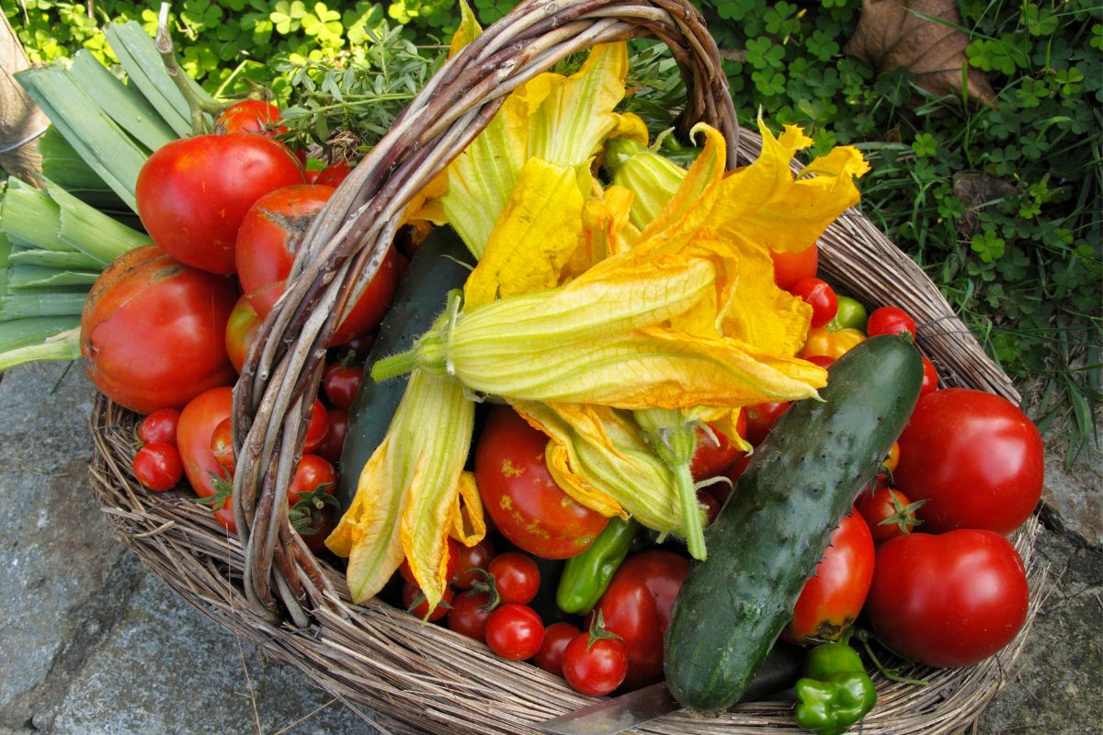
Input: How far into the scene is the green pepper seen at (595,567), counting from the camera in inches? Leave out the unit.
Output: 23.1
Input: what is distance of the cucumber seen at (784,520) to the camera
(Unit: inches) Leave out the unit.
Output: 21.3
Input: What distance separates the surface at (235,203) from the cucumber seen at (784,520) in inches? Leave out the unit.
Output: 12.0
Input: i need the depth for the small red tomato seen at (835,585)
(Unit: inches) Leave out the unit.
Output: 22.7
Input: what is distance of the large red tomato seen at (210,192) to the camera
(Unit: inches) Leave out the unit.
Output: 23.5
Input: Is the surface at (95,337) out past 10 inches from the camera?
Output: Yes
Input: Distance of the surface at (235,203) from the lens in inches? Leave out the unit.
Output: 23.7
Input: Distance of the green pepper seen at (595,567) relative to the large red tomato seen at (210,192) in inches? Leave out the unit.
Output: 10.2
